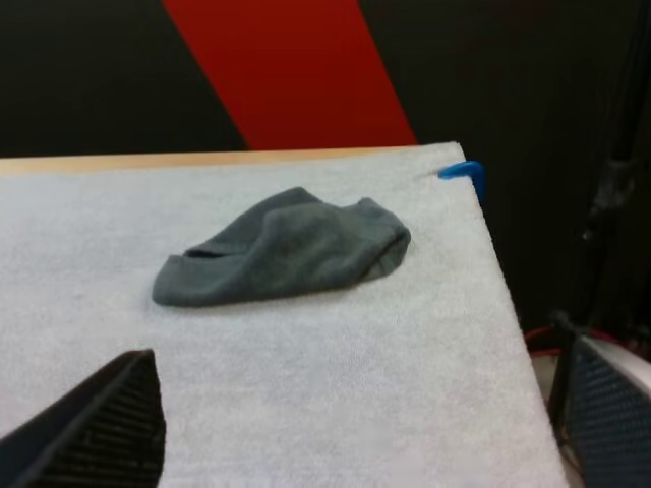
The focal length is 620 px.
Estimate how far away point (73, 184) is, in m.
0.74
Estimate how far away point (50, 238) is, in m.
0.66
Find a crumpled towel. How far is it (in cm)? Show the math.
Pixel: (283, 247)
Opposite edges: (167, 262), (404, 225)
Span in pixels = √((404 − 167)² + (262 − 225)²) = 240 px
True span ≈ 23.2 cm
Distance = focal length × true span ÷ span in pixels = 620 × 23.2 ÷ 240 = 59.9 cm
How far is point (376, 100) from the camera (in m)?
1.02
